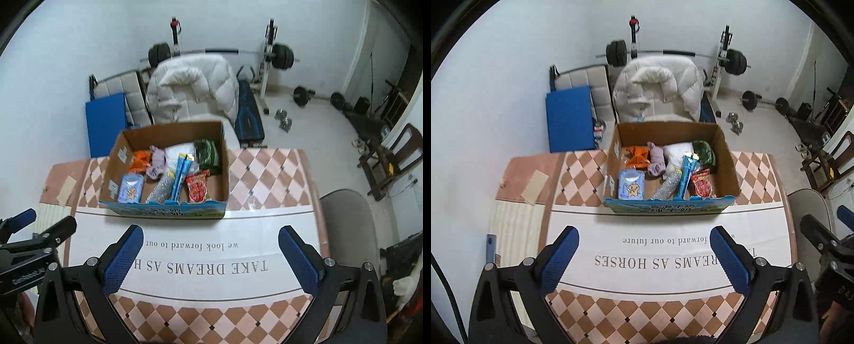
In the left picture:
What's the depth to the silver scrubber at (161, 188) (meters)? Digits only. 0.415
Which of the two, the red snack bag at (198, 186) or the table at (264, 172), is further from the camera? table
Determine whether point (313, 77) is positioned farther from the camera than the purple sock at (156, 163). Yes
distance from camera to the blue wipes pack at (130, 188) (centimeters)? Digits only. 43.5
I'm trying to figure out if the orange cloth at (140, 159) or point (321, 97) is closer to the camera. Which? orange cloth at (140, 159)
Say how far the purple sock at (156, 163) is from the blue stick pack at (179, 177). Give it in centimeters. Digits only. 10.3
